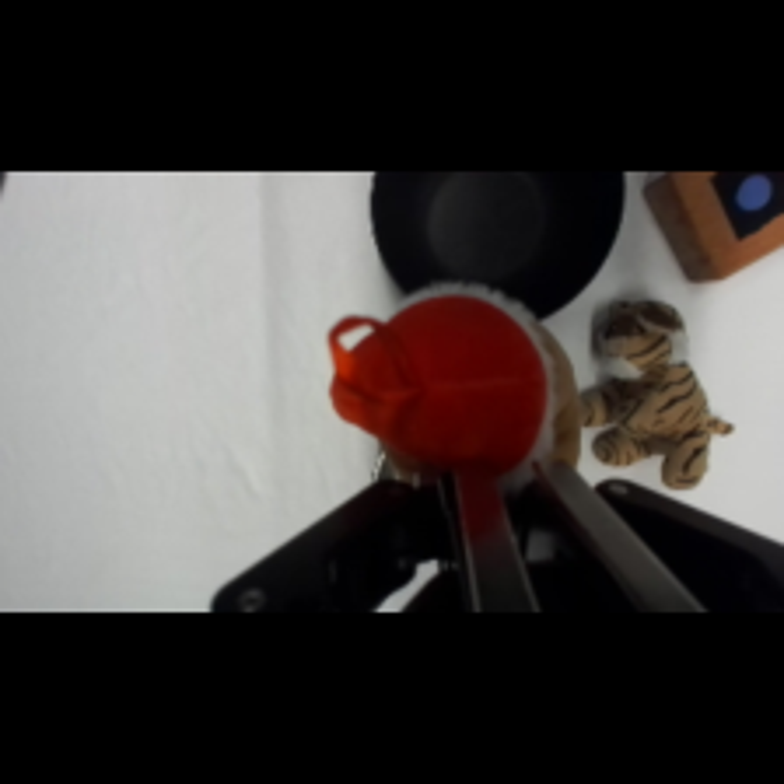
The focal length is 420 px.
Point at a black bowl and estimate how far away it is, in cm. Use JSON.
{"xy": [537, 239], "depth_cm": 35.4}
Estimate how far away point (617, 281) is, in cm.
35.7
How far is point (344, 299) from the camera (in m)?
0.381
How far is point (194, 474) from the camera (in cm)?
42.4
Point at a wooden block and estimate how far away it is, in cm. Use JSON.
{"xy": [705, 218], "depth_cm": 31.0}
